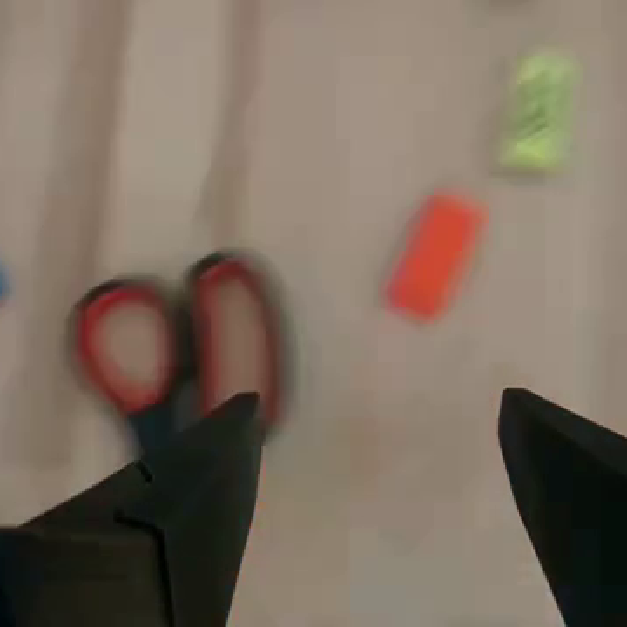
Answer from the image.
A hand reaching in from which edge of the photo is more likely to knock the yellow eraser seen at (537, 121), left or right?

right

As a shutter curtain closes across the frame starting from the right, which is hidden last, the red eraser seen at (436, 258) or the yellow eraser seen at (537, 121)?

the red eraser

